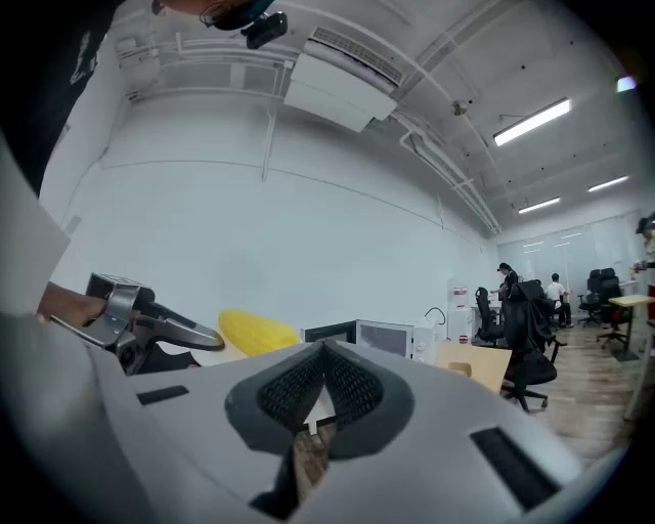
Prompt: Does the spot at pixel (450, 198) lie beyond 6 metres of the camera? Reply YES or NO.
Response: NO.

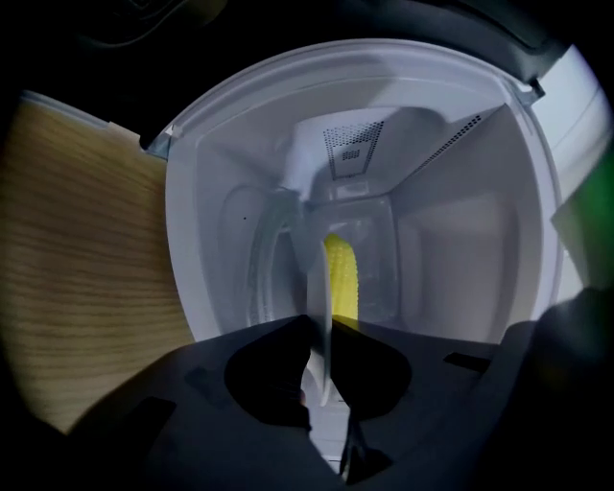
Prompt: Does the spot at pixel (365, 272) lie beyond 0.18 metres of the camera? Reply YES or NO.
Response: YES.

